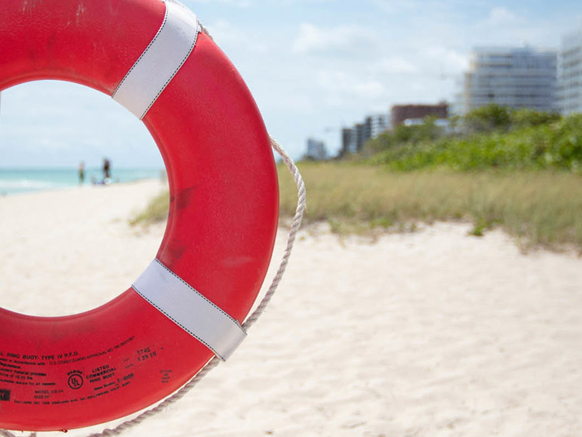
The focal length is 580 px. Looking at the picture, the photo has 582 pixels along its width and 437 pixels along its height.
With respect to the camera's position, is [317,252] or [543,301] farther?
[317,252]

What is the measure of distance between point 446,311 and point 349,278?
88 cm

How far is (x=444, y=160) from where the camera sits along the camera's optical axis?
11.6 metres

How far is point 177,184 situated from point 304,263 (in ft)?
11.2

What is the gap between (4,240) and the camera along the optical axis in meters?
5.69

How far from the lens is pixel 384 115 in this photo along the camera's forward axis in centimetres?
7721

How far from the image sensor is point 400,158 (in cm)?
1478

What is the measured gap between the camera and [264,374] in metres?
2.45

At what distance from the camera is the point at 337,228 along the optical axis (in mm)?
5359

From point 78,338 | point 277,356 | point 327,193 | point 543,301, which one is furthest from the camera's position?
point 327,193

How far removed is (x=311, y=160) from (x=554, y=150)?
49.3 ft

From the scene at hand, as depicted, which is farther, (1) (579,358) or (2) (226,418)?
(1) (579,358)

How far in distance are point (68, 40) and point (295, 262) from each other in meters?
3.59

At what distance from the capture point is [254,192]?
1103 mm

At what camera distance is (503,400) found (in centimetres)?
222

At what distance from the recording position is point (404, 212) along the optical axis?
5.88 m

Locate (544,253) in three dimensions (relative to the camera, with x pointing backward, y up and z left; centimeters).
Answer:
(-470, -27, -196)

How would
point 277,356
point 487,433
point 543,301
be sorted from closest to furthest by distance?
point 487,433
point 277,356
point 543,301

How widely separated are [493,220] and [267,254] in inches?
190

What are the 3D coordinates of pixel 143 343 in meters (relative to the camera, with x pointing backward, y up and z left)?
(-1.05, -0.23, 0.27)

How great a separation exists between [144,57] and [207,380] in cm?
162

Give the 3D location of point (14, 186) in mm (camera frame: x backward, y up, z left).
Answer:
(-26776, 1546, 13395)

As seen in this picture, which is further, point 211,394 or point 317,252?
point 317,252
